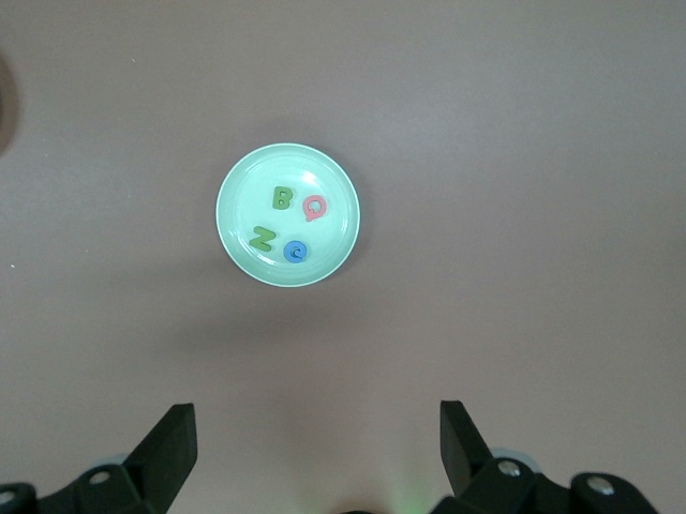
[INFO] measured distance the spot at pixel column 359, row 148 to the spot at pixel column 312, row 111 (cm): 8.1
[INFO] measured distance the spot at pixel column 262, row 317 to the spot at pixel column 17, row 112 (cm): 44.6
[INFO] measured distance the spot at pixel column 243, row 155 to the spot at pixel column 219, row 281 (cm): 18.6
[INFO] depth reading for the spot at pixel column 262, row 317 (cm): 62.5
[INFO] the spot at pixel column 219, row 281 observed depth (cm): 61.5
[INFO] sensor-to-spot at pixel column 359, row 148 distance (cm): 57.8
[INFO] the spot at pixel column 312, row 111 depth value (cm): 57.0
